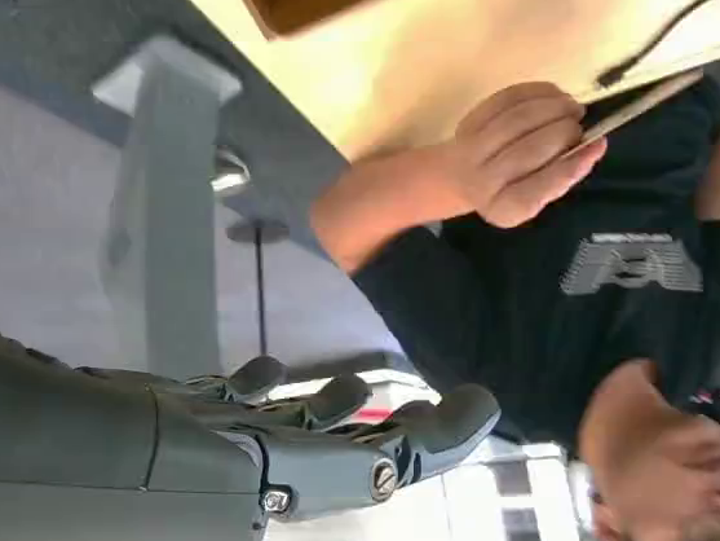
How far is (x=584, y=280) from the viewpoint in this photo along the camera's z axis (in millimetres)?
713

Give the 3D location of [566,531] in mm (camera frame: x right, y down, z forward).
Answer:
(1876, 2381, 5204)

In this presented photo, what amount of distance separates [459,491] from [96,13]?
5479mm

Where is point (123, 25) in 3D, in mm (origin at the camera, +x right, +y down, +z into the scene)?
(-564, -584, 1291)

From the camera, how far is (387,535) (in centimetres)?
516.1

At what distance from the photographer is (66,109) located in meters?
1.56

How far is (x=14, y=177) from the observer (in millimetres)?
1869

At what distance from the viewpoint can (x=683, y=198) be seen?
78.2 centimetres

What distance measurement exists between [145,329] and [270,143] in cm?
91.1

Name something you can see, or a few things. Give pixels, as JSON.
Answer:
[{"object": "thin tan card", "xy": [637, 105]}]

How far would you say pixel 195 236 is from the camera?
134.7 cm

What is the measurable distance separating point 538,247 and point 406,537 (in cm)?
519.4

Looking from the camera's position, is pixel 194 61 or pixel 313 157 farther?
pixel 313 157

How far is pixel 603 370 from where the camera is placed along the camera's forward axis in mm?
703

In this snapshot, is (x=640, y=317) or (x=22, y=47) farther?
(x=22, y=47)

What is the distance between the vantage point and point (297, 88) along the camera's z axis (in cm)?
45.6

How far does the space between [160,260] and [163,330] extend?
0.531 ft

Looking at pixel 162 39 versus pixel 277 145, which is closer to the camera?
pixel 162 39
